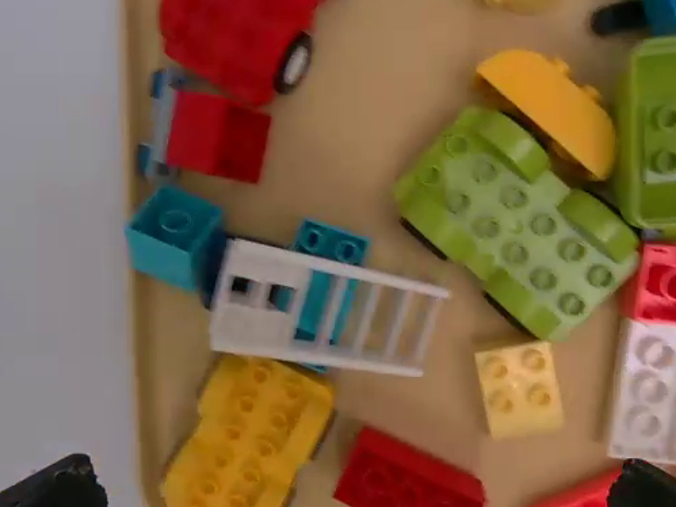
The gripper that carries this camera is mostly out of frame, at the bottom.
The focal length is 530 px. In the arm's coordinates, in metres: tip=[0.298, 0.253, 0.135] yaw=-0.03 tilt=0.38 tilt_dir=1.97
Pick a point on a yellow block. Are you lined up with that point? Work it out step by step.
Yellow block: pixel (516, 374)
Where the gripper would land: (409, 329)
Gap right in the image ≈ 0.049 m
Gap up in the image ≈ -0.017 m
Image right, in the arm's axes = (cos(yaw), sin(yaw)) = (cos(-0.03), sin(-0.03)) = (1.000, -0.030)
Image up, in the arm's axes = (-sin(yaw), cos(yaw)) = (0.030, 1.000)
Move = gap right × image right + gap up × image up = 0.049 × (1.000, -0.030) + (-0.017) × (0.030, 1.000) = (0.048, -0.018) m
Goal = tip + move = (0.298, 0.253) + (0.048, -0.018) = (0.346, 0.235) m
Distance to move = √(0.048² + (-0.018)²) = 0.051 m
Lined up (within 0.02 m)? 0.051 ≥ 0.02, so no
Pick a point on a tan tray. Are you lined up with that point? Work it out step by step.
Tan tray: pixel (401, 39)
Where the gripper would land: (409, 329)
Gap right in the image ≈ -0.004 m
Gap up in the image ≈ 0.132 m
Image right, in the arm's axes = (cos(yaw), sin(yaw)) = (cos(-0.03), sin(-0.03)) = (1.000, -0.030)
Image up, in the arm's axes = (-sin(yaw), cos(yaw)) = (0.030, 1.000)
Move = gap right × image right + gap up × image up = -0.004 × (1.000, -0.030) + 0.132 × (0.030, 1.000) = (0.000, 0.132) m
Goal = tip + move = (0.298, 0.253) + (0.000, 0.132) = (0.298, 0.385) m
Distance to move = √(0.000² + 0.132²) = 0.132 m
Lined up (within 0.02 m)? 0.132 ≥ 0.02, so no
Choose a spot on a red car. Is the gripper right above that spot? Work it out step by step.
Red car: pixel (236, 22)
Where the gripper would land: (409, 329)
Gap right in the image ≈ -0.071 m
Gap up in the image ≈ 0.134 m
Image right, in the arm's axes = (cos(yaw), sin(yaw)) = (cos(-0.03), sin(-0.03)) = (1.000, -0.030)
Image up, in the arm's axes = (-sin(yaw), cos(yaw)) = (0.030, 1.000)
Move = gap right × image right + gap up × image up = -0.071 × (1.000, -0.030) + 0.134 × (0.030, 1.000) = (-0.067, 0.136) m
Goal = tip + move = (0.298, 0.253) + (-0.067, 0.136) = (0.231, 0.389) m
Distance to move = √((-0.067)² + 0.136²) = 0.152 m
Lined up (within 0.02 m)? 0.152 ≥ 0.02, so no
